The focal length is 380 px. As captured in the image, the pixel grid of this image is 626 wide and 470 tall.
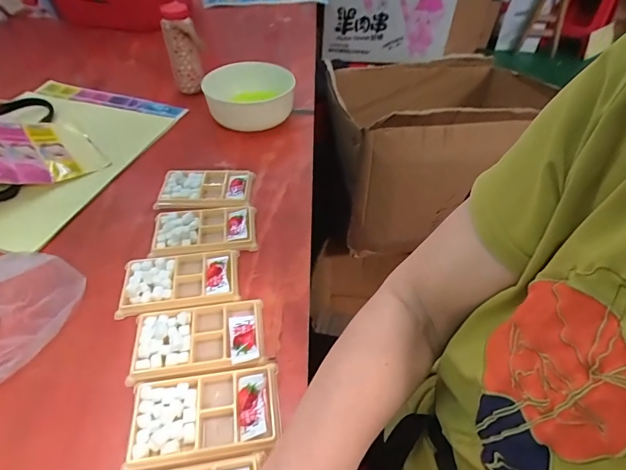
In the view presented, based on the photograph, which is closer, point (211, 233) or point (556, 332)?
point (556, 332)

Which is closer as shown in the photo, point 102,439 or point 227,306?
point 102,439

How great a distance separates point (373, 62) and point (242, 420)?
1692 mm

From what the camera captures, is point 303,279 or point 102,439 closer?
point 102,439

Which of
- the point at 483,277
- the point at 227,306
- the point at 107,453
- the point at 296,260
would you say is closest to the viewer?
the point at 483,277

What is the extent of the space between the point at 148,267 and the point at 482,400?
1.257 ft

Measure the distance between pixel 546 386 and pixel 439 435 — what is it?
159mm

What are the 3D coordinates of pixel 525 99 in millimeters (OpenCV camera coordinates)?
(574, -365, 1020)

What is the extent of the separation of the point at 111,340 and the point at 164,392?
94 millimetres

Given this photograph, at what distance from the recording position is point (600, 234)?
0.636 ft

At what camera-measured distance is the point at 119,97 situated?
2.480ft

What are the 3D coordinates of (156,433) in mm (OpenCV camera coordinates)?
(-140, 177, 337)

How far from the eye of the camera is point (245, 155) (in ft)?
2.286

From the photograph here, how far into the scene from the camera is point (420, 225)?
875mm

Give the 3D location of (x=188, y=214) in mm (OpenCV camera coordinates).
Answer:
(-171, -29, 520)

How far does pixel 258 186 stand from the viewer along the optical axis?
0.601 metres

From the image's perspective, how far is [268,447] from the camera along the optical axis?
335 mm

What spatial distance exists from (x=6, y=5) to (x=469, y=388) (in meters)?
1.469

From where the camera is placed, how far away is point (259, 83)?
2.543 ft

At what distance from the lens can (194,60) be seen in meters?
0.765

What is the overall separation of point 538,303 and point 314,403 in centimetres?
16.8

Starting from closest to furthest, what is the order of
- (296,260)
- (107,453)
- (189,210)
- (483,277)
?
(483,277)
(107,453)
(296,260)
(189,210)

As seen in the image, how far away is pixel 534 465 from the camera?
0.220m
